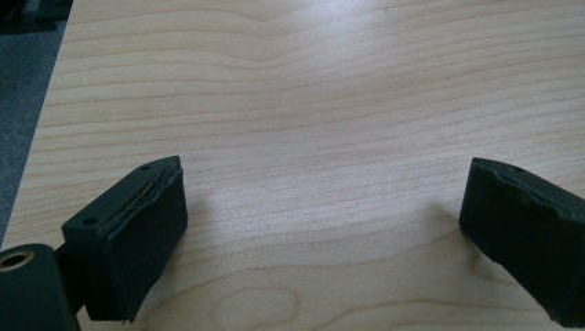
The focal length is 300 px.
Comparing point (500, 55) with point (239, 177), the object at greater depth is point (500, 55).
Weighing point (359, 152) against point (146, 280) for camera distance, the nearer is point (146, 280).
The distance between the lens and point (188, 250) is 0.10 m.
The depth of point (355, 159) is 0.11 m.
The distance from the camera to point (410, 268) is 0.09 m.
